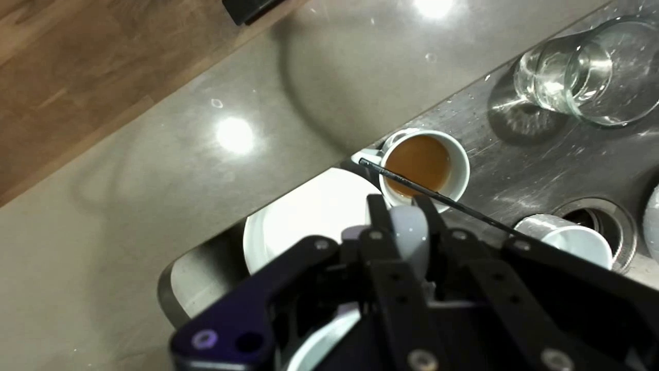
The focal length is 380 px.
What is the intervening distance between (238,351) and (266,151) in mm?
176

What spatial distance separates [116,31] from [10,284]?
1072mm

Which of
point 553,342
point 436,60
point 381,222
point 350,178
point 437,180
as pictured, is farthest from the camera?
point 437,180

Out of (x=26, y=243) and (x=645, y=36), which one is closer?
(x=26, y=243)

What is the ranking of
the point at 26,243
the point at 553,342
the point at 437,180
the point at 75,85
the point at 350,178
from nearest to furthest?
the point at 553,342, the point at 26,243, the point at 350,178, the point at 437,180, the point at 75,85

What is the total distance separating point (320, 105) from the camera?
24.1 centimetres

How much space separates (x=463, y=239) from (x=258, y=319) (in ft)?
0.242

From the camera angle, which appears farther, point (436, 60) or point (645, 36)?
point (645, 36)

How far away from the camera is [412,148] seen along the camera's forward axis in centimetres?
38.6

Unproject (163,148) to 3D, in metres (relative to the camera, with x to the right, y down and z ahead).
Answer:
(-0.111, -0.025, 0.250)

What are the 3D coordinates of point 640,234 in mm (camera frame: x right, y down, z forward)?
(379, 58, 464)

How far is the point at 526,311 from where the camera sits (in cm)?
8.4

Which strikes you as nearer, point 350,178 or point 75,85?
point 350,178

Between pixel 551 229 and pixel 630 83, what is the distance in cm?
18.1

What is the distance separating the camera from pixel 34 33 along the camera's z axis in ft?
3.677

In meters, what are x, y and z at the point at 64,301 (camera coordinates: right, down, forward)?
(-0.197, 0.084, 0.278)

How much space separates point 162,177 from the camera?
25.5cm

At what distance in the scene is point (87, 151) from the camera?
0.826ft

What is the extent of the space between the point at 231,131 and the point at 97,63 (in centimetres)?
115.1

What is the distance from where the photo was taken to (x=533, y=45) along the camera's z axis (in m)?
0.229

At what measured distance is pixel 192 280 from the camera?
335mm

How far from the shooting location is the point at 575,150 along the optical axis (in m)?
0.436

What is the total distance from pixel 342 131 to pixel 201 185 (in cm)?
10.2
